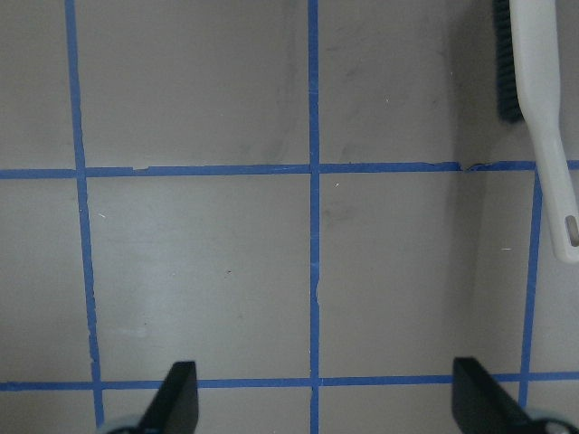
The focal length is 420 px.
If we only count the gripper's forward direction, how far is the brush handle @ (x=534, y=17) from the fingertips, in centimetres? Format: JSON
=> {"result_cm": 23.0}
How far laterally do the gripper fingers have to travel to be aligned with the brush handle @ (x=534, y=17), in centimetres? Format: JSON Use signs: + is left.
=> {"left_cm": -20.4}
